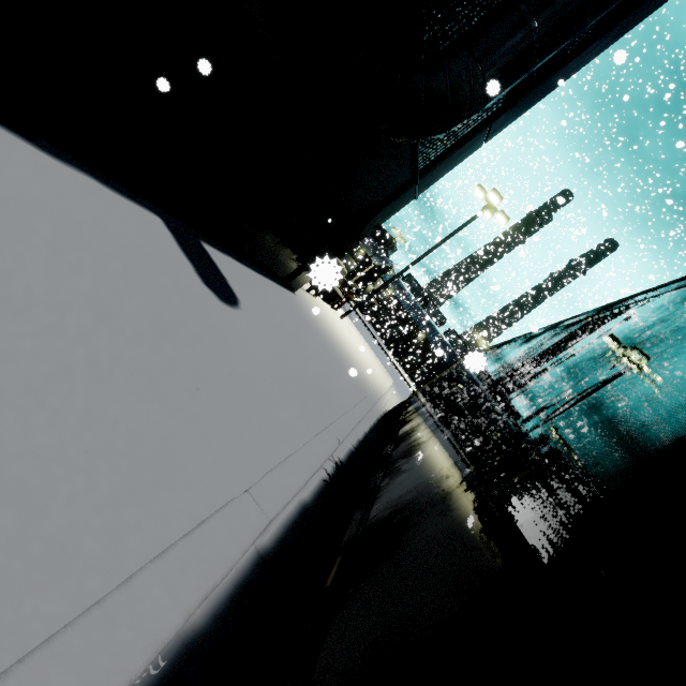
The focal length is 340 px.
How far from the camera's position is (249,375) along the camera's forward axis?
4461 millimetres

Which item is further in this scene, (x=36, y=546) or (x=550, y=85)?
(x=550, y=85)

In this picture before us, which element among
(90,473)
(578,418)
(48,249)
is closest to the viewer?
(578,418)

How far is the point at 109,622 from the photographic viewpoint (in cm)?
154

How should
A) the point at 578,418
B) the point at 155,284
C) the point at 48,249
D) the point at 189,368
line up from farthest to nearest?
the point at 155,284 → the point at 189,368 → the point at 48,249 → the point at 578,418

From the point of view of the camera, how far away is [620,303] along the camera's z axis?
3.09 m

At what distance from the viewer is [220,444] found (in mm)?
3035

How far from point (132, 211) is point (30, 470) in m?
3.93

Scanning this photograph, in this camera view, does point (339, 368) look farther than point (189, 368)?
Yes

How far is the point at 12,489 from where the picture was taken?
1572 mm

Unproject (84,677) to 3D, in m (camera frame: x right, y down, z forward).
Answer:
(-1.02, 1.32, 1.35)

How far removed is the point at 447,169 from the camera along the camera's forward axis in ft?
33.9

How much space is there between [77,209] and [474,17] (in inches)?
281

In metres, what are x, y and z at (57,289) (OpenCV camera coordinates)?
(-2.12, -0.39, 2.55)

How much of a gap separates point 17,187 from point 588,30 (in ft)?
41.6

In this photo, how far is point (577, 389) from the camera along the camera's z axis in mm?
1779

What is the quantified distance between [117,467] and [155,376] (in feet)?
3.18

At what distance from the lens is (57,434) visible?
1.89 m

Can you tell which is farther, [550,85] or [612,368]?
[550,85]

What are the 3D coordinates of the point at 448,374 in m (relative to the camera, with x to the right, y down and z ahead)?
(3.09, 0.93, 10.04)

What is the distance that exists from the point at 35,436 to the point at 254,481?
68.8 inches

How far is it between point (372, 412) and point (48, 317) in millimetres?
9432

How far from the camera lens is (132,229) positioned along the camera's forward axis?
4211mm
